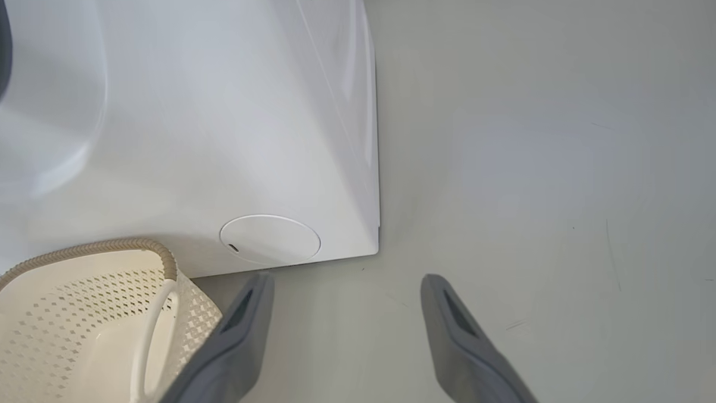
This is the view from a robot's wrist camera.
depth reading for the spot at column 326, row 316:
41 centimetres
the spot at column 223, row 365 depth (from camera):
6 centimetres
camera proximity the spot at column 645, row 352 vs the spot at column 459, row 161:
The spot at column 645, row 352
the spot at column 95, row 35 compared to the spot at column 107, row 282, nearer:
The spot at column 95, row 35
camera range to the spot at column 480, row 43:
61 centimetres
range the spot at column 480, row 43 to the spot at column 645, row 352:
48 centimetres
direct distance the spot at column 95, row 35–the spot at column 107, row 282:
33 centimetres
